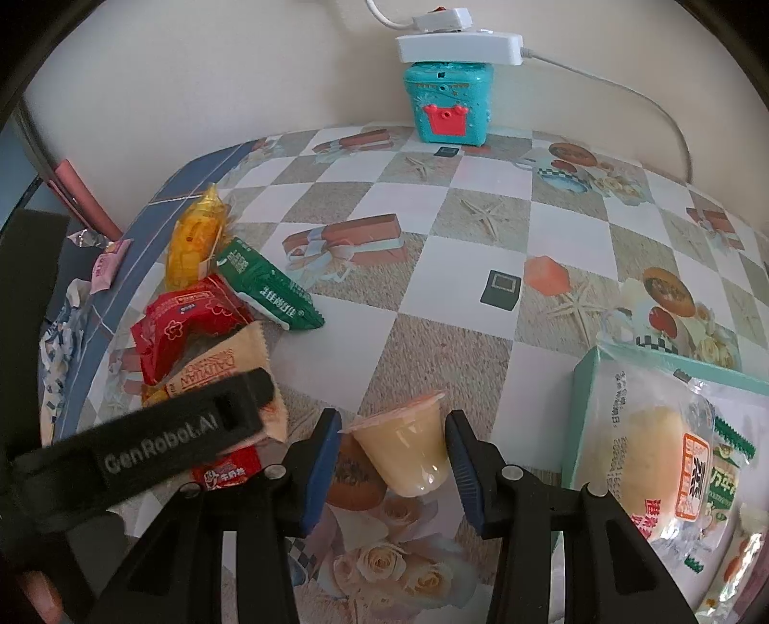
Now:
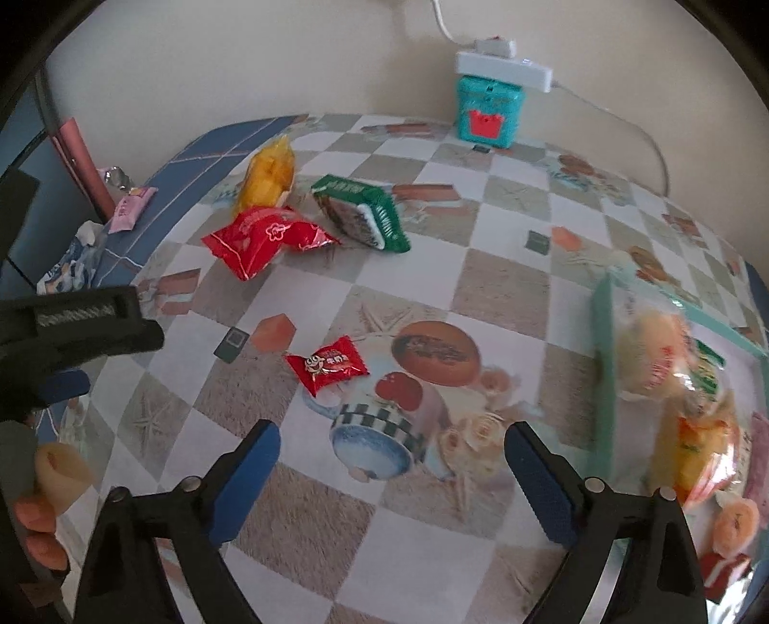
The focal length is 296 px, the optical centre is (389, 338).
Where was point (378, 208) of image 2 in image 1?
[263, 290]
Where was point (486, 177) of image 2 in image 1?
[444, 194]
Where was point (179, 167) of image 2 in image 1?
[153, 211]
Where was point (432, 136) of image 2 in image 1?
[391, 144]
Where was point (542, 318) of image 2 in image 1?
[487, 419]
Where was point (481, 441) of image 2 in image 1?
[377, 573]
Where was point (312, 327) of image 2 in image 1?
hidden
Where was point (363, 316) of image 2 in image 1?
hidden
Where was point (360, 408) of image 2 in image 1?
hidden
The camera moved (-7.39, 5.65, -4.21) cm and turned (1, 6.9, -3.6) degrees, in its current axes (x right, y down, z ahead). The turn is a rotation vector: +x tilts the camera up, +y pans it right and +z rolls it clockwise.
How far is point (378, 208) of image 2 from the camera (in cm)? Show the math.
Match in image 1: (263, 290)
Lens distortion: too large to triangulate
Depth by eye ≈ 17.6 cm
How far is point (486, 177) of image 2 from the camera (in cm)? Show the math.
Match in image 1: (444, 194)
Lens distortion: too large to triangulate
Depth by eye ≈ 25.8 cm
